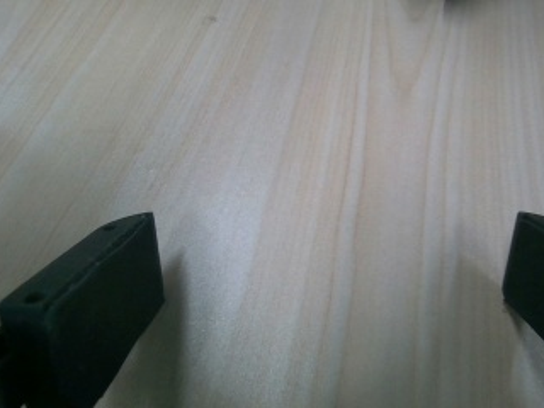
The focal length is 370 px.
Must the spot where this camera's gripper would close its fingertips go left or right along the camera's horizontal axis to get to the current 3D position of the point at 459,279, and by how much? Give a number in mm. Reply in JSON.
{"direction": "right", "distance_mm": 34}

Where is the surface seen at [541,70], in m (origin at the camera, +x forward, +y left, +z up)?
(0.134, -0.103, 0.051)

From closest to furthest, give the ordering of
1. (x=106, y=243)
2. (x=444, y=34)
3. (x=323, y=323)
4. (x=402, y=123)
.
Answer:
(x=106, y=243) < (x=323, y=323) < (x=402, y=123) < (x=444, y=34)

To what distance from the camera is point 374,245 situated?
4.05 inches

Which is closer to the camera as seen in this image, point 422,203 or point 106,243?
point 106,243

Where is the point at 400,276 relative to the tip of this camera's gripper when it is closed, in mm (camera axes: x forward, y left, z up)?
(-14, -18, -12)

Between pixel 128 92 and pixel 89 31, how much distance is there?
0.039m

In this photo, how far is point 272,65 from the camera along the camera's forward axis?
138mm

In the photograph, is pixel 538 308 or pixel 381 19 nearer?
pixel 538 308

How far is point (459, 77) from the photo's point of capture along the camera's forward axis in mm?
133

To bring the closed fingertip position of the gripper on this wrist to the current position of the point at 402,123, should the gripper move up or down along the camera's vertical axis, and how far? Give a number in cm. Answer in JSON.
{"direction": "up", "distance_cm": 3.5}

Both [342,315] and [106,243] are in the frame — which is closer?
[106,243]

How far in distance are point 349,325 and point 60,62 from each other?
13.7cm

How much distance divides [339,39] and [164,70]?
0.223ft

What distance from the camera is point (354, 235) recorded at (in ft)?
0.343

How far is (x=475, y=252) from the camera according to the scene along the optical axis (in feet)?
0.331

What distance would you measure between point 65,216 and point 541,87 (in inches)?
6.60

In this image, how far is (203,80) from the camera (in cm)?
13.5

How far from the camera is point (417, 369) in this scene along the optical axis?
0.287ft

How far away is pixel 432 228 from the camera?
0.344 feet

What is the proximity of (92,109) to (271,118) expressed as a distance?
0.061 meters

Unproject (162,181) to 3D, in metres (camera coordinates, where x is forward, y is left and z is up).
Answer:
(0.115, 0.033, 0.007)

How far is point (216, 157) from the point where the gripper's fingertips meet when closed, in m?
0.042

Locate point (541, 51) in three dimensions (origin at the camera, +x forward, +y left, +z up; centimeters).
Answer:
(13.8, -10.7, 6.0)

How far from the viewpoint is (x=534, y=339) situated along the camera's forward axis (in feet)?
0.293

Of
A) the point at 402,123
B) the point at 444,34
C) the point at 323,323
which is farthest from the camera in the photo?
the point at 444,34
